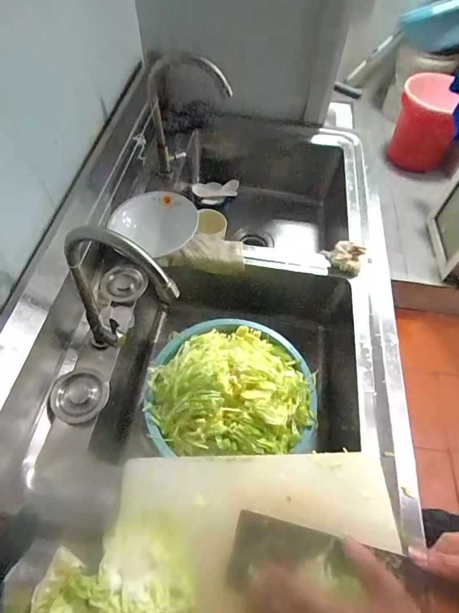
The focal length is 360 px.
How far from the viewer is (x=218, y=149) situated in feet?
3.208

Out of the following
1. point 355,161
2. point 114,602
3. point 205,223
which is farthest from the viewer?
point 205,223

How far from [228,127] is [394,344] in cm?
66.5

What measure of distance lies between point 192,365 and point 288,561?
1.060ft

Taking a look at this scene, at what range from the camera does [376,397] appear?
562 millimetres

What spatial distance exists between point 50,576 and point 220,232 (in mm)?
740

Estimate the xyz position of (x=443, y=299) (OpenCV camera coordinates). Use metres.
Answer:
(0.828, -0.028, 1.411)

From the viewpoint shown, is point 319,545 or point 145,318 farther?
point 145,318

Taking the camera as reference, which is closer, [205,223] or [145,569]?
[145,569]

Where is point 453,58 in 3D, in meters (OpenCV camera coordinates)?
(0.844, -0.933, 1.372)

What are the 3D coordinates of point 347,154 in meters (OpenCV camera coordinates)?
(0.271, -0.348, 0.835)

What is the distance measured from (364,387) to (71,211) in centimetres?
62.2

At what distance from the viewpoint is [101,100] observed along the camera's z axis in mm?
684

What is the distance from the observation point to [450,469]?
1.192m

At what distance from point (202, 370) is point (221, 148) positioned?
63.3 cm

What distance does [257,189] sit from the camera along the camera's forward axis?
1.043m

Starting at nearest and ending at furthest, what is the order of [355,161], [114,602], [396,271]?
[114,602]
[355,161]
[396,271]

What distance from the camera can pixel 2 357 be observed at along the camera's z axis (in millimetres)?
470

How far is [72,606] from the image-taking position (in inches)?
15.86

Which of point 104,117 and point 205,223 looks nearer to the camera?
point 104,117

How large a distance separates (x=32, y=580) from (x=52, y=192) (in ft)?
2.059

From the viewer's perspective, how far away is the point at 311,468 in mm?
495

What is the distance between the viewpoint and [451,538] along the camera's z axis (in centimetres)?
40.4
